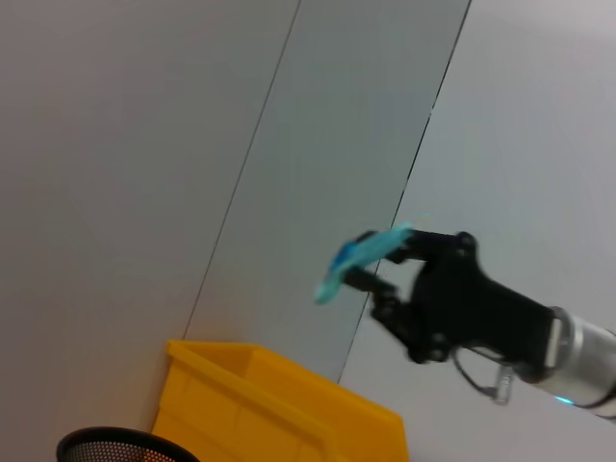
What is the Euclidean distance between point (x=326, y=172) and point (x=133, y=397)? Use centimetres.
32.6cm

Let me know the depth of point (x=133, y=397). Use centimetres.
51.6cm

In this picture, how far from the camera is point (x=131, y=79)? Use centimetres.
42.6cm

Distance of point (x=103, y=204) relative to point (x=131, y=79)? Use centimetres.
9.3cm

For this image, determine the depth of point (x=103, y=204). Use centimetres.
43.5cm

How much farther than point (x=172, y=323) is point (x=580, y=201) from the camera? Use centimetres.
25.0cm

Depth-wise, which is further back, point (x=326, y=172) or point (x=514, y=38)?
point (x=514, y=38)

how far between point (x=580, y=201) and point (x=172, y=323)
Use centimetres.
56.0cm

